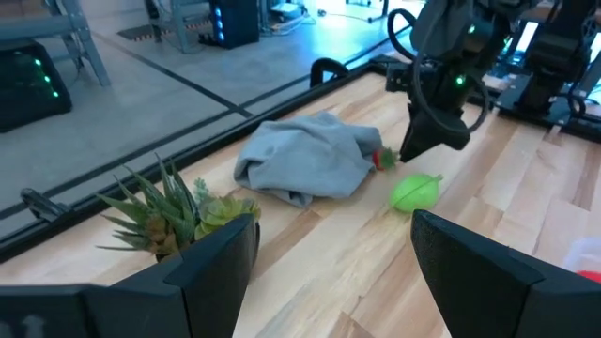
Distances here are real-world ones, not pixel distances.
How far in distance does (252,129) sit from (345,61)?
290.4cm

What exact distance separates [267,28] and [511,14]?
390.1 centimetres

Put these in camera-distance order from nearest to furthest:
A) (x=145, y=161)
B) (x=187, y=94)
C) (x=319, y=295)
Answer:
(x=319, y=295)
(x=145, y=161)
(x=187, y=94)

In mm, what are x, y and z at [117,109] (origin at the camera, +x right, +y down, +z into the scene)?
(-1458, -493, 2368)

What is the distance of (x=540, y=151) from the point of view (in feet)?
1.744

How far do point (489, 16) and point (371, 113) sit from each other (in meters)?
0.326

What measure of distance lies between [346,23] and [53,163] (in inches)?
151.21

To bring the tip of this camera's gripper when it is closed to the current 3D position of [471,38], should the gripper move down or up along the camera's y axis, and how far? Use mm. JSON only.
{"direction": "up", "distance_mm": 154}

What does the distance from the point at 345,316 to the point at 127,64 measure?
3.532 meters

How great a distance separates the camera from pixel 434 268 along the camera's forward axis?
8.9cm

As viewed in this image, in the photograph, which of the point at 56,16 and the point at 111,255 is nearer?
the point at 111,255

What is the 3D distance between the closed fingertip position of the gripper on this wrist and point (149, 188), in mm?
217

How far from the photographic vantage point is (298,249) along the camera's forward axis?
365 millimetres

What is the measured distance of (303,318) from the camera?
302 mm

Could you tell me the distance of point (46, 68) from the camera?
2161 mm

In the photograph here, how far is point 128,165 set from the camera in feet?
5.979

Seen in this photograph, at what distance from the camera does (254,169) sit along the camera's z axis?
1.351ft

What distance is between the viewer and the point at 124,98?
2.520m

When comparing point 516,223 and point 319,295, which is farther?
point 516,223

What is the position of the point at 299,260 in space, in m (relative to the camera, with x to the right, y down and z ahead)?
(-0.005, 0.103, 0.354)

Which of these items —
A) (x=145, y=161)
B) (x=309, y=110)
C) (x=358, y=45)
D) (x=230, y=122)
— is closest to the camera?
(x=309, y=110)

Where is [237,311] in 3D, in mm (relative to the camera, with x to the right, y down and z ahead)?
(-19, 40, 88)

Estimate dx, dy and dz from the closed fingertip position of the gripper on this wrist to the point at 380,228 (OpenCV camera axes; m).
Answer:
(0.089, 0.054, 0.283)

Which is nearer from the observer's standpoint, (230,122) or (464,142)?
(464,142)

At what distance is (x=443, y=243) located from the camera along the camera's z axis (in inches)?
3.29

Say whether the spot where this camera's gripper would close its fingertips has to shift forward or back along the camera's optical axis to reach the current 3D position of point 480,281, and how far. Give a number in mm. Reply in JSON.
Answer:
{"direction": "back", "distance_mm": 41}

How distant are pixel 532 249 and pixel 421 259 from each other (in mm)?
371
